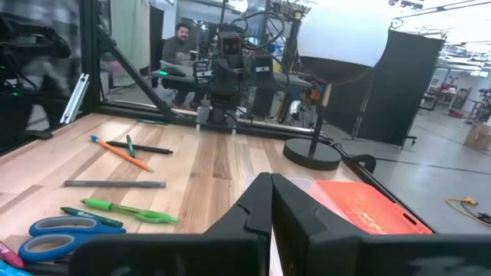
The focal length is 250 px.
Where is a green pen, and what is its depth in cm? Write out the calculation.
Location: (152, 217)
Endpoints: (80, 201), (176, 222)
Size in pixels = sqrt((176 - 80)**2 + (222 - 201)**2) = 98 px
Real size ~ 13.9 cm
Depth = focal length * real size / size in pixels = 250 * 13.9 / 98 = 35.5 cm
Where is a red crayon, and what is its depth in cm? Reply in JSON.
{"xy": [18, 263], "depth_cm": 23.9}
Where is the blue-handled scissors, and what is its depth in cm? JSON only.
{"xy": [67, 230], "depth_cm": 28.9}
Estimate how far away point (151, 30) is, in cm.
444.0
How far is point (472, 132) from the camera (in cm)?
425.7
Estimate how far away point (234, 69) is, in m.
0.572
